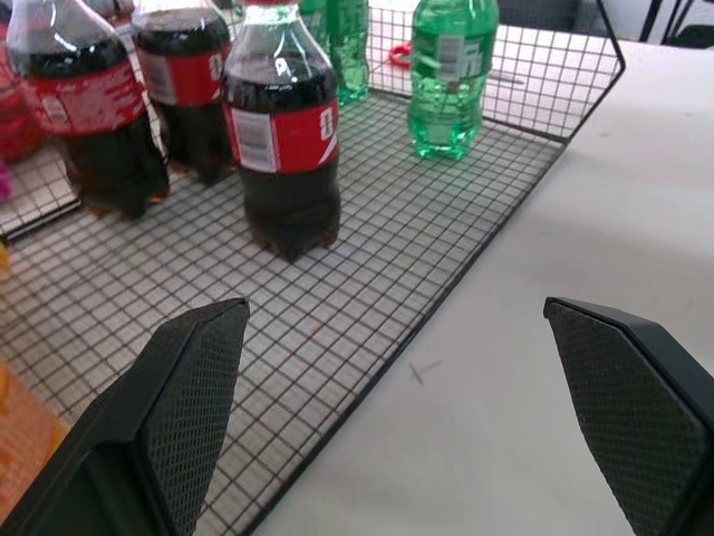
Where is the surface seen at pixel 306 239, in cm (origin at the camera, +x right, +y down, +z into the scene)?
(-3.1, -1.9, 27.6)

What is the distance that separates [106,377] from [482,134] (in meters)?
0.36

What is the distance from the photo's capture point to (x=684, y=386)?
6.3 centimetres

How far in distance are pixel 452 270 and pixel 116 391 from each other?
23.3 centimetres

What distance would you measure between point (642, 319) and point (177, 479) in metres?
0.08

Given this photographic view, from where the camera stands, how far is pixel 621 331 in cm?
7.7

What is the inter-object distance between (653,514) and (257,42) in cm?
22.6

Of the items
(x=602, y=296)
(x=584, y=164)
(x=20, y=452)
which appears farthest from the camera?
(x=584, y=164)

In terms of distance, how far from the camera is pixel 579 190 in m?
0.34

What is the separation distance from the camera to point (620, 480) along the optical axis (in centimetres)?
7.5

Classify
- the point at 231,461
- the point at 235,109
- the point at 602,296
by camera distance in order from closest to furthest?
the point at 231,461 < the point at 235,109 < the point at 602,296

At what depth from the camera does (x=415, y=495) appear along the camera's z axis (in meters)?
0.18

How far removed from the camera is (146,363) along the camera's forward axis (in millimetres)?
71

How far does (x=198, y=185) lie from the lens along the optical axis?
1.138 ft

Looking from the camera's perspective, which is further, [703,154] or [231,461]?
[703,154]

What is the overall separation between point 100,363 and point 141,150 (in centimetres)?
14.0

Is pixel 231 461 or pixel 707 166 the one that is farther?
pixel 707 166

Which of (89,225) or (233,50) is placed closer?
(233,50)

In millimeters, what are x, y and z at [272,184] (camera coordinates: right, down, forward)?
(-46, -48, 244)

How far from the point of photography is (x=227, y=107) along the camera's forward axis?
228mm

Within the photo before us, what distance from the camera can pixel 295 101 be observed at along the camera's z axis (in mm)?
217

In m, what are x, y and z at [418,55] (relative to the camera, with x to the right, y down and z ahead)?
(0.046, -0.156, 0.317)

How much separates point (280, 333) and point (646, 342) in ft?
0.64
